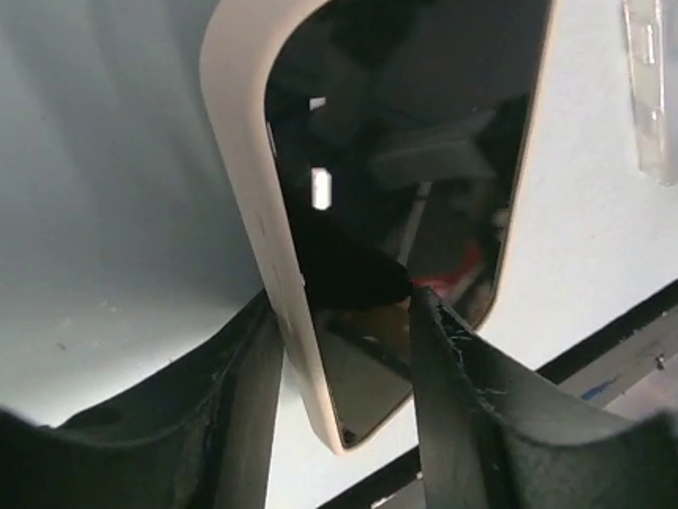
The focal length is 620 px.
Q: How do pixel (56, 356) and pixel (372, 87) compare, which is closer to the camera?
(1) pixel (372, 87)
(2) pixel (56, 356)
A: 1
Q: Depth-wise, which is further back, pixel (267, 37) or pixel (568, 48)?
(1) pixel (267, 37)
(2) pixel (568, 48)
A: 2
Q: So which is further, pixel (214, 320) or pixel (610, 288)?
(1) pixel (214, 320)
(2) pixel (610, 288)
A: 2
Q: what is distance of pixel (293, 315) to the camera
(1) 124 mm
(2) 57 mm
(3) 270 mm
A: 1
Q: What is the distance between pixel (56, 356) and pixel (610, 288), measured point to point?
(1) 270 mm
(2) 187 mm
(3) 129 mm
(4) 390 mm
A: 1
